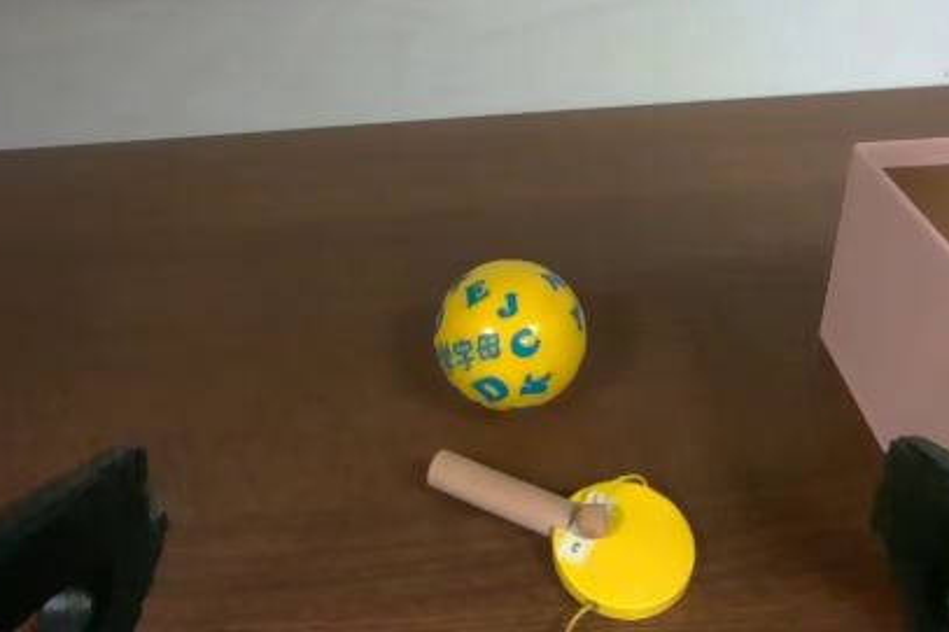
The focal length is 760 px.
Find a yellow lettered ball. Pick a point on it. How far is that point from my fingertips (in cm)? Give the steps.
Where the fingertips would meet: at (518, 482), depth ~ 9.5 cm
Yellow lettered ball: at (509, 325), depth ~ 32.0 cm
Forward = object depth - fingertip depth = 32.0 - 9.5 = 22.5 cm
Right of the fingertips ~ -0.6 cm
Down from the fingertips ~ 1.3 cm
Total distance = sqrt(forward**2 + right**2 + down**2) = sqrt(22.5**2 + (-0.6)**2 + 1.3**2) = 22.5 cm
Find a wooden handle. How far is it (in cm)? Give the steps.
Location: (462, 479)
Edges: (430, 465), (574, 525)
Size in pixels = sqrt((574 - 430)**2 + (525 - 465)**2) = 156 px
Actual size ~ 6.0 cm
Distance = focal length * actual size / size in pixels = 760 * 6.0 / 156 = 29.2 cm
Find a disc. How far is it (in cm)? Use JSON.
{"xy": [628, 570], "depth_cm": 25.6}
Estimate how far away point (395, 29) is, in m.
0.582
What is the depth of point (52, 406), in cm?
35.4
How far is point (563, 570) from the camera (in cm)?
25.7
